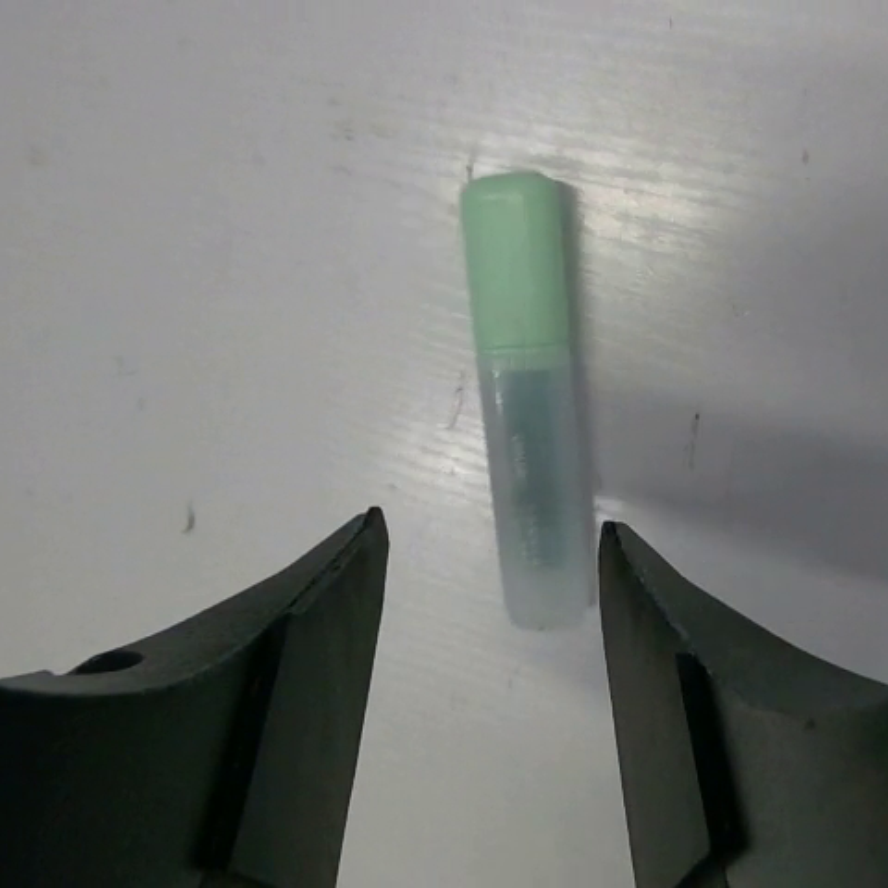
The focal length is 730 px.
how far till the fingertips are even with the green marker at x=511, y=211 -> 2.8 in
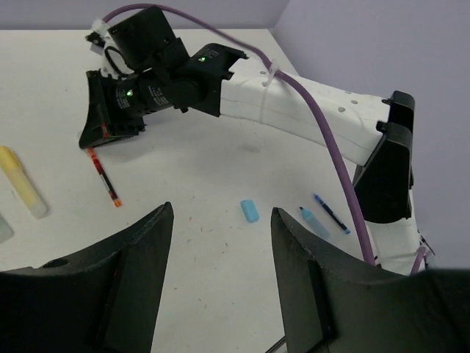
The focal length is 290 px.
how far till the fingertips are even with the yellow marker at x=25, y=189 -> 6.4 in
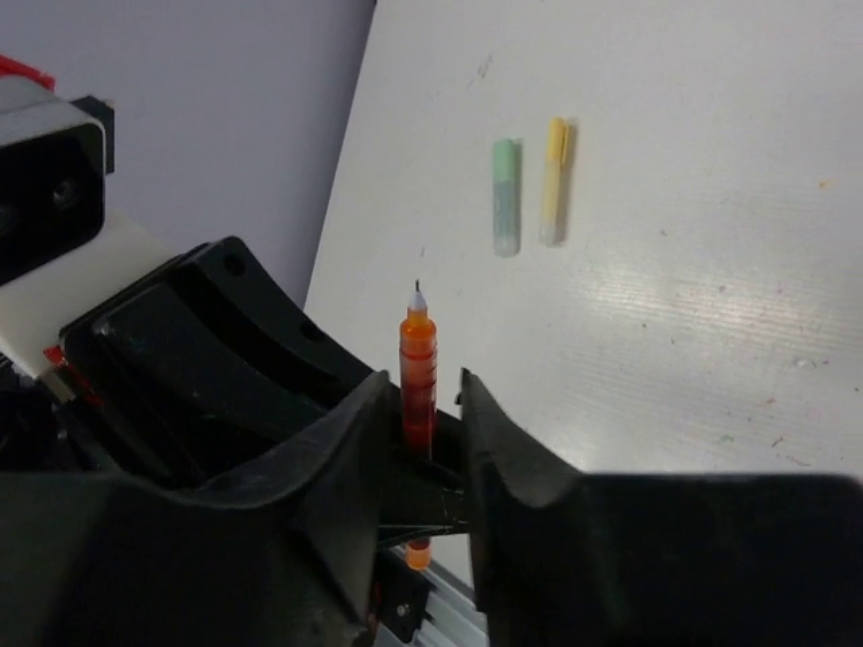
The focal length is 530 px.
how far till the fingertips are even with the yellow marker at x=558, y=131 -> 14.5 in
